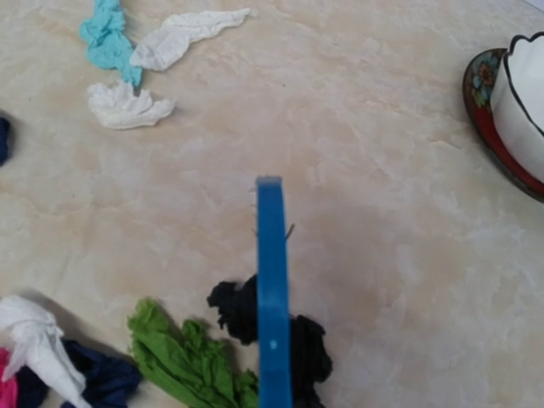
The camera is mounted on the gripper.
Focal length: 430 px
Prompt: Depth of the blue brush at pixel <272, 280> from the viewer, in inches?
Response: approximately 4.3 in

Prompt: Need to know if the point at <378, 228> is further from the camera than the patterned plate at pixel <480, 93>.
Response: no

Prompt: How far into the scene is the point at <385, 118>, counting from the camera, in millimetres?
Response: approximately 305 mm

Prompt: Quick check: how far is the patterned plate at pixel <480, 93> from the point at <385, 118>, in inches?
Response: approximately 3.6 in

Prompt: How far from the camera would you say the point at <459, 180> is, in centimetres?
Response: approximately 29.2 cm

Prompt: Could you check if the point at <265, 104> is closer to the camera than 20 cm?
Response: no

